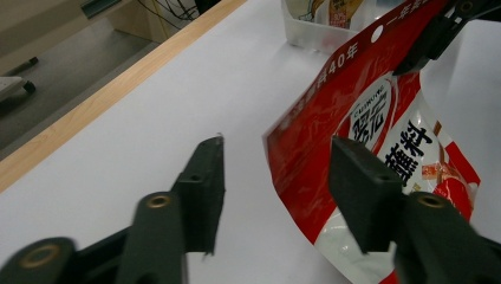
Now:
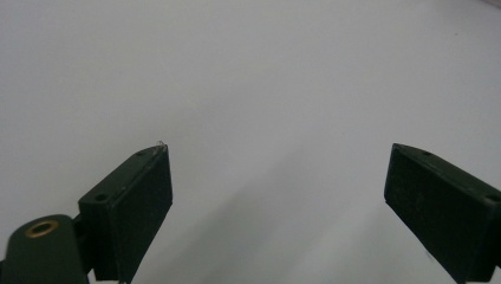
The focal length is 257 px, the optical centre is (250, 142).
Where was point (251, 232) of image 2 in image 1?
out of view
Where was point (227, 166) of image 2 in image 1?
out of view
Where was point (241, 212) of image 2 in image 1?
out of view
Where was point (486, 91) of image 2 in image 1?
hidden
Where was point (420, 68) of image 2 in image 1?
hidden
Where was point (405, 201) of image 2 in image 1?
on the gripper
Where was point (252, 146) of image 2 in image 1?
out of view
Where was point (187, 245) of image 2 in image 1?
out of view
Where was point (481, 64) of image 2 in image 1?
hidden
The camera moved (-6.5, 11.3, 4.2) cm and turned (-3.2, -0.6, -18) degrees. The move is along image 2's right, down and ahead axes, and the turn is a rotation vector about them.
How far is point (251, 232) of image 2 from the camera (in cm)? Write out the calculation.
Same point in image 1: out of view, so can't triangulate
Depth ≈ 13.6 cm
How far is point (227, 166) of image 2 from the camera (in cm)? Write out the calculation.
Same point in image 1: out of view, so can't triangulate
Depth ≈ 15.9 cm
